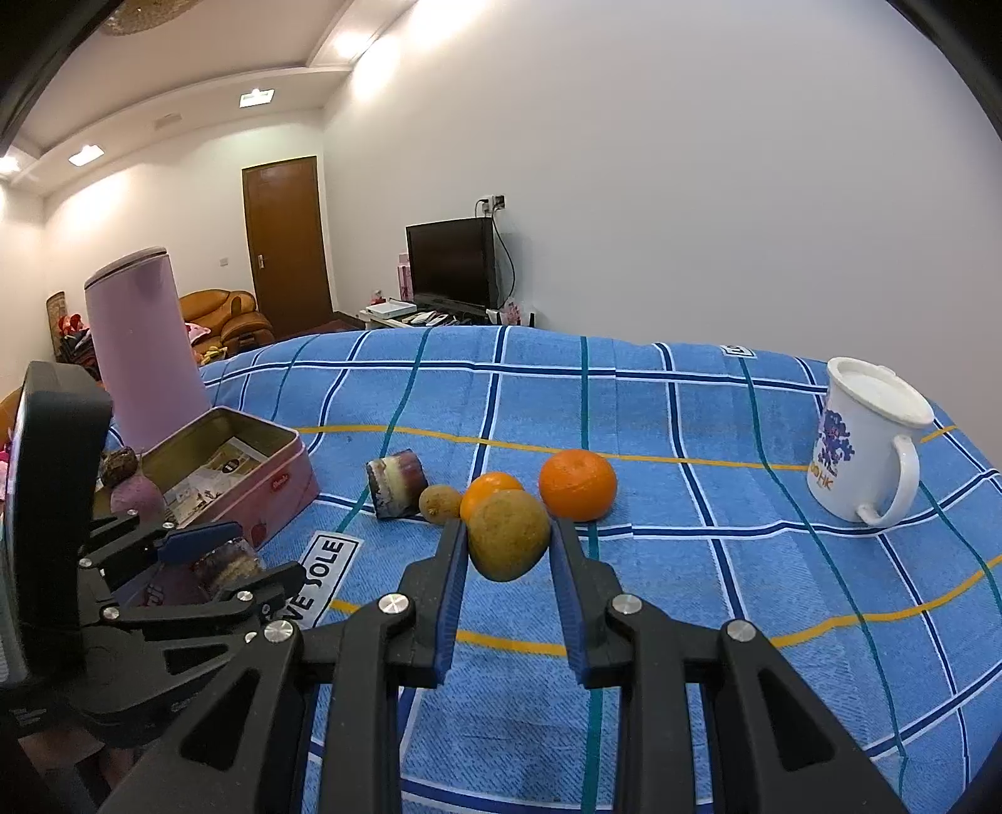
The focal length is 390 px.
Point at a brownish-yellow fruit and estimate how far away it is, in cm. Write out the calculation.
Pixel: (509, 524)
Opposite edges: (509, 489), (509, 580)
Apparent span = 580 − 489 = 91 px
Actual span ≈ 2.8 cm
Depth = focal length × actual span / apparent span = 390 × 2.8 / 91 = 12.0 cm
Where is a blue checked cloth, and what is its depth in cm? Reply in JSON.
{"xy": [714, 535], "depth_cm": 20.0}
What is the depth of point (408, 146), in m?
1.946
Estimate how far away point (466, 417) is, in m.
0.316
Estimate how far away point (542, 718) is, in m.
0.123
